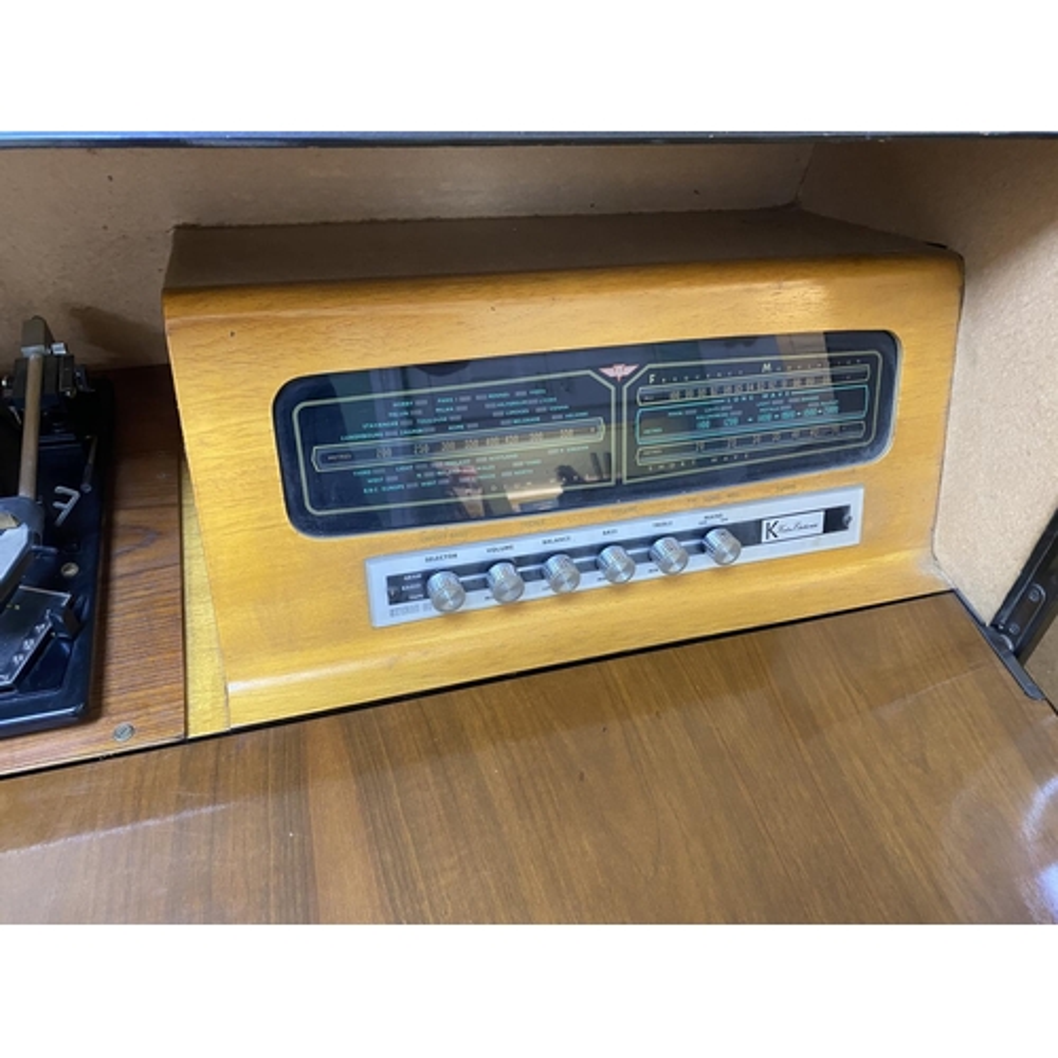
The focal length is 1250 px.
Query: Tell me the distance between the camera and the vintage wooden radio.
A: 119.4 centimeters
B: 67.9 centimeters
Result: B
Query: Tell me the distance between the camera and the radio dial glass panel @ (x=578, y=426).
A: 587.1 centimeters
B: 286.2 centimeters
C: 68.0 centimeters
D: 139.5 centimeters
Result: C
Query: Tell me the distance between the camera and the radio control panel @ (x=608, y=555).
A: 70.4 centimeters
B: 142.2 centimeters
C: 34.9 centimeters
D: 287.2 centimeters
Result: A
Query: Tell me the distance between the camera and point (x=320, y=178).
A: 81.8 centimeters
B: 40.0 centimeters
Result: A
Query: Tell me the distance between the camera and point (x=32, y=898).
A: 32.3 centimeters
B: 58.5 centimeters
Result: B
